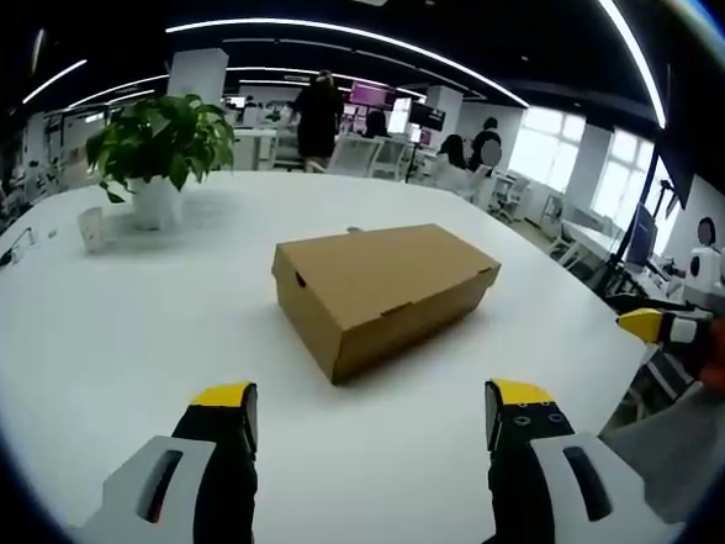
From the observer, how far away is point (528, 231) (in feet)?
13.040

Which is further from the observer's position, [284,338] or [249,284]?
[249,284]

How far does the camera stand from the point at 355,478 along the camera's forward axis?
0.567 ft

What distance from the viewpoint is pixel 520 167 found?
467.2 cm

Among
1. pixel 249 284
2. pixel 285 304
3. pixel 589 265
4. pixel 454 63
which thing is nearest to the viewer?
pixel 285 304

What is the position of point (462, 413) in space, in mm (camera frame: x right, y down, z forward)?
(109, 157, 242)

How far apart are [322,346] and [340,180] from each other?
0.872 m

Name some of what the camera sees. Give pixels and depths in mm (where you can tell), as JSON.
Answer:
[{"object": "white table", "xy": [93, 334]}, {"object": "brown cardboard shoe box", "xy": [382, 291], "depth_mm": 259}, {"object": "potted green plant", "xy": [160, 149]}, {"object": "small clear cup", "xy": [91, 228]}]

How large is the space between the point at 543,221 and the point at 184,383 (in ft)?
17.786

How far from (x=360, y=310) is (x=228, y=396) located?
0.154 meters

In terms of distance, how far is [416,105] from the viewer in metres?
3.286

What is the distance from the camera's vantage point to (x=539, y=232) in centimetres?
405.2

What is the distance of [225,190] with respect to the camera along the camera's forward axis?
714 mm

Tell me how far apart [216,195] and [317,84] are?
2.238m

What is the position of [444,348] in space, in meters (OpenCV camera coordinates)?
(0.109, 0.103, 0.327)

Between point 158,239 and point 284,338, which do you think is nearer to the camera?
point 284,338

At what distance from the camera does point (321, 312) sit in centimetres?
23.3

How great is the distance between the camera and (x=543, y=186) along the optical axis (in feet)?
13.239
